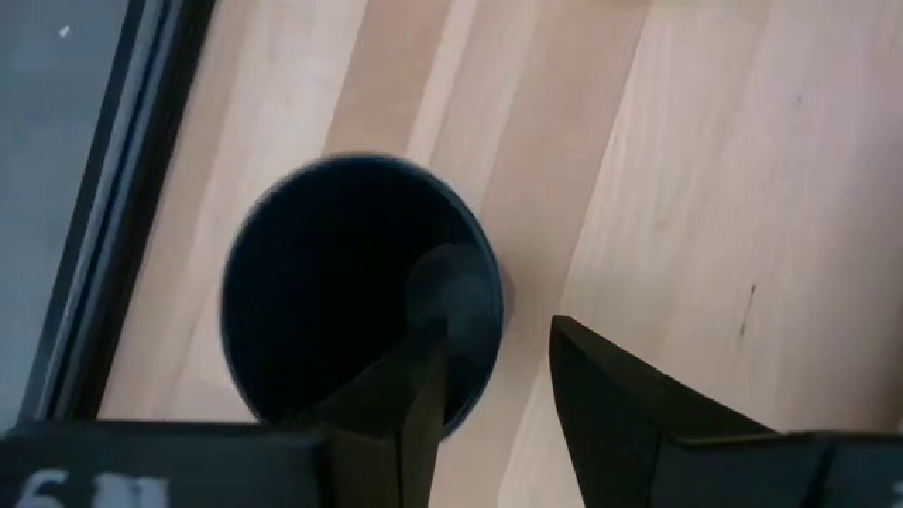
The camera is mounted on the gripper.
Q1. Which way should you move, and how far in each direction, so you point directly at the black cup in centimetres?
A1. You point straight at the black cup after moving 4.4cm to the left and 1.6cm up.

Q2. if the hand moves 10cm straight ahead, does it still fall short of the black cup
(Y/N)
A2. N

